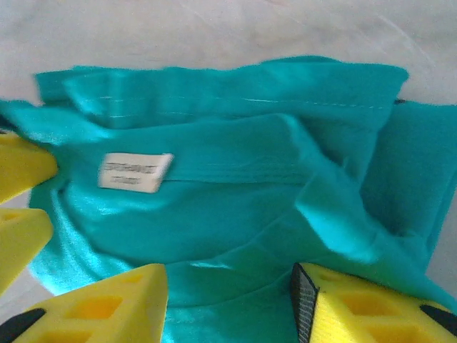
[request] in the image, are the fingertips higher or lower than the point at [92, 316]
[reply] higher
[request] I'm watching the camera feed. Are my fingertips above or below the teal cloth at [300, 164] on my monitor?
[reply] below
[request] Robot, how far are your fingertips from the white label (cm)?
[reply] 6.1 cm
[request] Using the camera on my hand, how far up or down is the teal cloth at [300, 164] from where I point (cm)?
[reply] 3.5 cm up
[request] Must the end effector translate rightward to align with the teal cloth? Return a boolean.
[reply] true
